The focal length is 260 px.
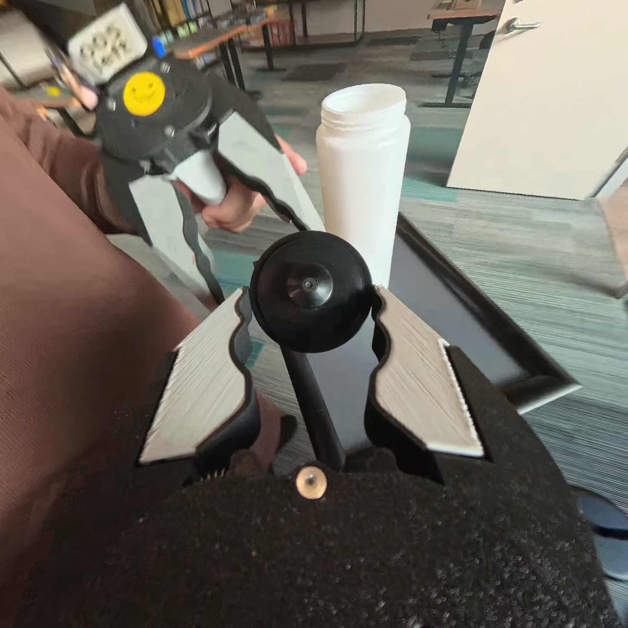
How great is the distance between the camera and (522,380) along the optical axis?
253 millimetres

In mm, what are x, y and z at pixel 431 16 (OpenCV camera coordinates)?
(1113, -2813, 2494)

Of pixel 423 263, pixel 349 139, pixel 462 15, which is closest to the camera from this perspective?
pixel 349 139

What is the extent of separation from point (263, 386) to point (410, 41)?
21.668 ft

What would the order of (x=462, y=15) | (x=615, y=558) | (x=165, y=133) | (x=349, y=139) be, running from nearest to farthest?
(x=165, y=133)
(x=349, y=139)
(x=615, y=558)
(x=462, y=15)

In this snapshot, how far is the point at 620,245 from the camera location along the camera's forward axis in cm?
160.7

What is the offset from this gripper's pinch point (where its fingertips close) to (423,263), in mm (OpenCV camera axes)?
(150, -55, 207)

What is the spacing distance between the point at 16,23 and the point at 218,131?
5.633 m

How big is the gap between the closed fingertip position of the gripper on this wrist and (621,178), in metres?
2.726

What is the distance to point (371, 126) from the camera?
6.98 inches

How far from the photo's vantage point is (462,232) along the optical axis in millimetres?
1838

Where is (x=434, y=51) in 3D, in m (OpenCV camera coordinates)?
(1.968, -4.292, 4.303)

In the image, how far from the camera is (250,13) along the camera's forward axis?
3532mm

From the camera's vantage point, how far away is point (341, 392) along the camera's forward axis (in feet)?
0.893

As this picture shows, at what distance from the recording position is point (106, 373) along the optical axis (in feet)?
0.664

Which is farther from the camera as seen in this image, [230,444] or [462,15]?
[462,15]

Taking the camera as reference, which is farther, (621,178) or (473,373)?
(621,178)

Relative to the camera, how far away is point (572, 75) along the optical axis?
1439 millimetres

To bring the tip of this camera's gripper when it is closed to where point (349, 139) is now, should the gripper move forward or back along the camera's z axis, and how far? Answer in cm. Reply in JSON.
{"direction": "forward", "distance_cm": 2.8}

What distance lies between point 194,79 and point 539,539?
9.54 inches

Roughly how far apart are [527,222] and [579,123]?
1.893ft

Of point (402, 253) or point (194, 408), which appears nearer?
point (194, 408)

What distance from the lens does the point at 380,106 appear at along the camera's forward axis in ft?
0.590

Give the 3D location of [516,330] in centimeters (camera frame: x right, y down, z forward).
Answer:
(21.1, 1.7, 27.5)

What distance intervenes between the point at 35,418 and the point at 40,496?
48 millimetres

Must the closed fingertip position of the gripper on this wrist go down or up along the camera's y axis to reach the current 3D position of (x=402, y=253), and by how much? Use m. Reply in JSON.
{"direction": "up", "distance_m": 0.073}

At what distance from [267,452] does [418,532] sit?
0.952m
